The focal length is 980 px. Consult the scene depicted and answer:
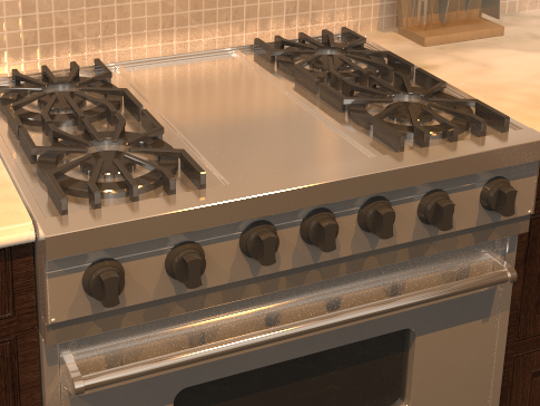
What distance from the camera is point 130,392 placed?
1.66 meters

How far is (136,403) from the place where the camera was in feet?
5.51

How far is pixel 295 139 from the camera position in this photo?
1.75 meters

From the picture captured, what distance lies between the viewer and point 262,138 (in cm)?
175

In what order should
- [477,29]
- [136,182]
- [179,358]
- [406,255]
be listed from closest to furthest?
[136,182], [179,358], [406,255], [477,29]

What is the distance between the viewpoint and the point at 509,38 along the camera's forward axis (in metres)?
2.30

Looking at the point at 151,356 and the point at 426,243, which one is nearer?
the point at 151,356

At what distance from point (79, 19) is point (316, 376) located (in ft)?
2.76

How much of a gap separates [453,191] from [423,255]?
129 millimetres

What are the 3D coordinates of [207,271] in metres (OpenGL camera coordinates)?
(-0.10, -0.11, -1.58)

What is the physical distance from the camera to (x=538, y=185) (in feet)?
6.27

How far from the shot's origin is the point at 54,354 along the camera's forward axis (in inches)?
61.5

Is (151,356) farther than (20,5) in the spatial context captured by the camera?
No

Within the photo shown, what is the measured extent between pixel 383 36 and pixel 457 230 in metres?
0.67

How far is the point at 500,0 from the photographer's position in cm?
246

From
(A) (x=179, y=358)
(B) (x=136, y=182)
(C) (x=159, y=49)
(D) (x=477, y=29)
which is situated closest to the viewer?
(B) (x=136, y=182)

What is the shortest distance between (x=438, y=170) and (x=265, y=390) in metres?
0.50

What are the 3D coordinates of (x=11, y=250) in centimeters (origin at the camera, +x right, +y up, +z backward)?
(-38, -7, -147)

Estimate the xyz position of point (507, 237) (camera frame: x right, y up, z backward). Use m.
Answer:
(0.44, -0.06, -1.90)

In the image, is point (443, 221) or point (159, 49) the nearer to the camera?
point (443, 221)

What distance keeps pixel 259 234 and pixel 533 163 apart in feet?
1.83

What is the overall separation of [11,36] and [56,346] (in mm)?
697

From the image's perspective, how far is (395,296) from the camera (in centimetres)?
184
